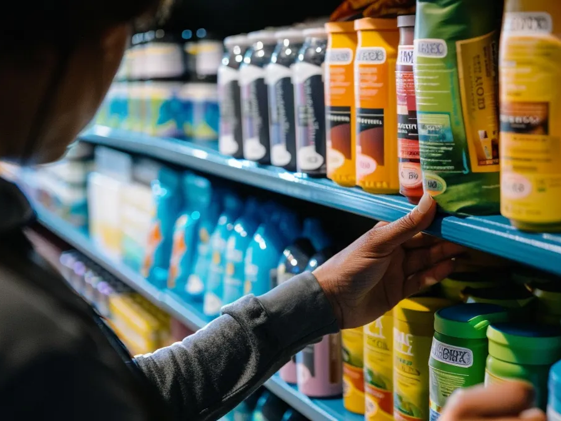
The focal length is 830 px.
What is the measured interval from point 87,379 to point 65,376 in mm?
20

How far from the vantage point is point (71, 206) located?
3510 mm

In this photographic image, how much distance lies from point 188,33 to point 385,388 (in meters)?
1.79

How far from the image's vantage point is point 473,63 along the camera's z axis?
1020 millimetres

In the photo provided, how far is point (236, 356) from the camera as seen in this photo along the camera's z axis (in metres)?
1.48

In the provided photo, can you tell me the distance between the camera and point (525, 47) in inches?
34.2

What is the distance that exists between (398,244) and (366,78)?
26cm

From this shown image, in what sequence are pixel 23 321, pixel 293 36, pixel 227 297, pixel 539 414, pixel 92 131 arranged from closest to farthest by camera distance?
pixel 23 321 → pixel 539 414 → pixel 293 36 → pixel 227 297 → pixel 92 131

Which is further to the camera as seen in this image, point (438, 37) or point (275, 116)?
point (275, 116)

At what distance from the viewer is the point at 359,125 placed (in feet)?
4.29

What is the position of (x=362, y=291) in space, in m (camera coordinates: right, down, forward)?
(0.14, 0.14, 1.46)

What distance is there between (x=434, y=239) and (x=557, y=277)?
0.75 feet

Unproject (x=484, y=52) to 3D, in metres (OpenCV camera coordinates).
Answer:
(0.25, -0.20, 1.02)

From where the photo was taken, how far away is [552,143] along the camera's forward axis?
34.7 inches

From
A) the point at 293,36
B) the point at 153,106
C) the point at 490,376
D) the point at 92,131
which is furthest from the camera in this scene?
the point at 92,131

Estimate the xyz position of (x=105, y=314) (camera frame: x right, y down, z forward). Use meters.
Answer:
(-0.63, 0.38, 3.13)

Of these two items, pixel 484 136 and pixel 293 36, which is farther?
pixel 293 36

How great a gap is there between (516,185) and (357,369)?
0.76m

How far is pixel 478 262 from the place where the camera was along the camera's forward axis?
1.46 m

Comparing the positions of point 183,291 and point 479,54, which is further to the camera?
point 183,291

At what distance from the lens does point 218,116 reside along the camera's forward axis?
7.23 feet

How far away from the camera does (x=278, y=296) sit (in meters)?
1.49

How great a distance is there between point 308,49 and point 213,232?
2.81 ft
